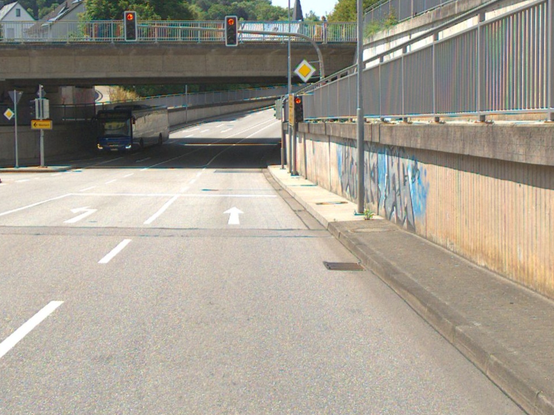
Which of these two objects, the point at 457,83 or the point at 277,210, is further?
the point at 277,210

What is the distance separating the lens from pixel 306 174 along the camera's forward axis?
36.4m

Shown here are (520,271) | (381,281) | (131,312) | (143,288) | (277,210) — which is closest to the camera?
(131,312)

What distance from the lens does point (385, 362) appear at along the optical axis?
692 cm

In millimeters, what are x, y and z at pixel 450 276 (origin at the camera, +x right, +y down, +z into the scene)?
(1863, 703, 10042)

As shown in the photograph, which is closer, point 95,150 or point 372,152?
point 372,152

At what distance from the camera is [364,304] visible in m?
9.15

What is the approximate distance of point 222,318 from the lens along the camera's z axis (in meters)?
8.28

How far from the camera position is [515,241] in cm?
955

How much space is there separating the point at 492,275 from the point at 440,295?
125cm

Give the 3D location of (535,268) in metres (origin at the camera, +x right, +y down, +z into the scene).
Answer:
(2.46, 0.55, 8.92)

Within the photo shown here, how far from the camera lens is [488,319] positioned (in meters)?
7.57

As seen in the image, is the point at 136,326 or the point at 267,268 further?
the point at 267,268

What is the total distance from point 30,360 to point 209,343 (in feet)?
4.48

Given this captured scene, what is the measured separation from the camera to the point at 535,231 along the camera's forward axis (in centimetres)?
888

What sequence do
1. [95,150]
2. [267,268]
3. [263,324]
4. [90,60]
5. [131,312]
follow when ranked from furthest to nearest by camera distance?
[95,150]
[90,60]
[267,268]
[131,312]
[263,324]

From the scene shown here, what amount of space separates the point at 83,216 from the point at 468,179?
424 inches

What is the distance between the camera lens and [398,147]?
16107 mm

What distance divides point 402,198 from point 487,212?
5.23 m

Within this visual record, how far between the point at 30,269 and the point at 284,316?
4338 millimetres

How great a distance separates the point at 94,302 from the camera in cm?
920

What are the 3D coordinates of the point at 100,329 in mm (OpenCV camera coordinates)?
(-1493, 980, 7865)

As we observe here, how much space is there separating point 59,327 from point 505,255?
15.6ft
